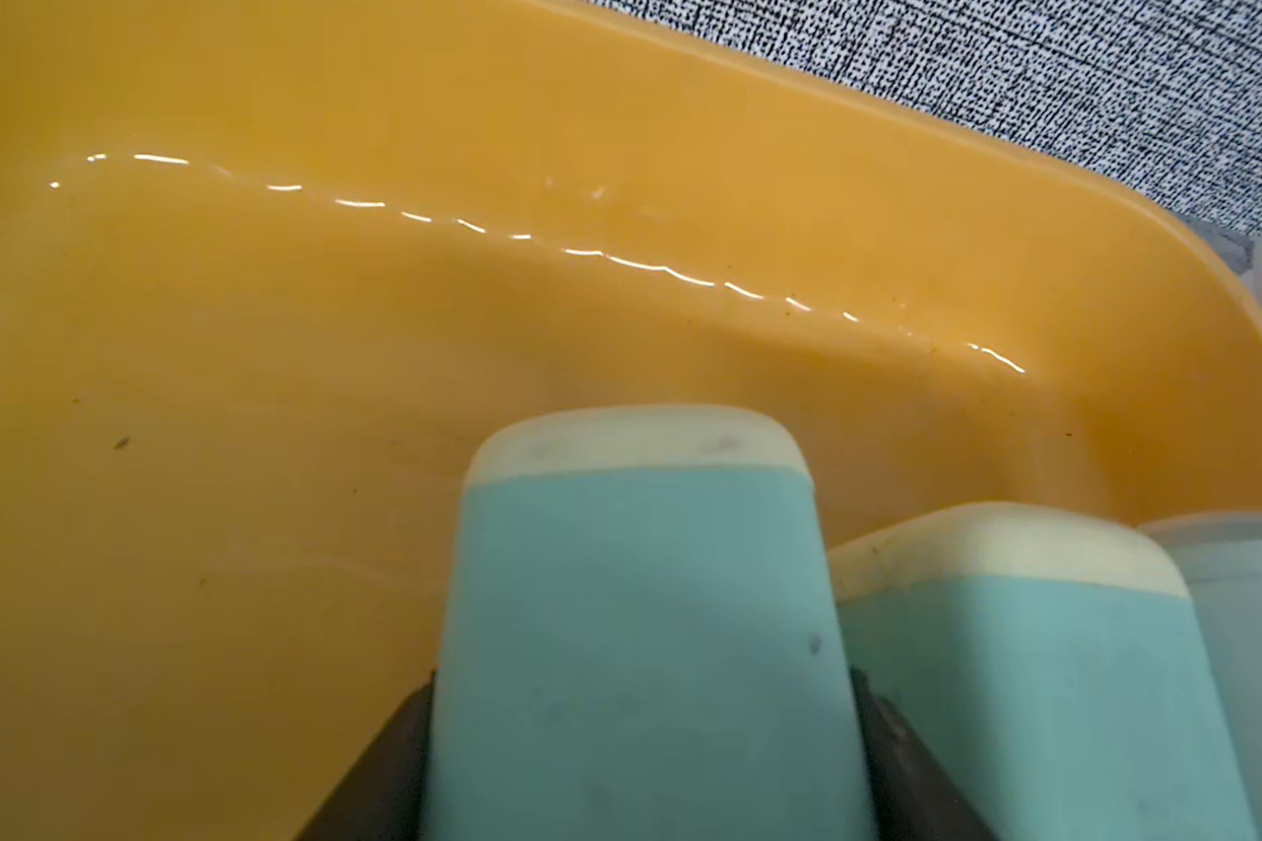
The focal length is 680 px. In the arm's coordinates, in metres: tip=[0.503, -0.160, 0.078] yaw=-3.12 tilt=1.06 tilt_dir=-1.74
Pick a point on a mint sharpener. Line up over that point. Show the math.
Mint sharpener: pixel (634, 567)
Going straight down, the gripper lands at: (639, 726)
Error right in the picture ≈ -0.009 m
Error up in the picture ≈ 0.014 m
Picture right, in the arm's axes = (cos(yaw), sin(yaw)) = (cos(-3.12), sin(-3.12)) = (-1.000, -0.022)
Picture up, in the arm's axes = (-sin(yaw), cos(yaw)) = (0.022, -1.000)
Move = error right * picture right + error up * picture up = -0.009 * (-1.000, -0.022) + 0.014 * (0.022, -1.000) = (0.009, -0.014) m
Target = tip + move = (0.503, -0.160) + (0.009, -0.014) = (0.512, -0.174) m
Distance to move = sqrt(0.009^2 + (-0.014)^2) = 0.017 m
Lined up already (within 0.02 m)? 0.017 < 0.02, so yes
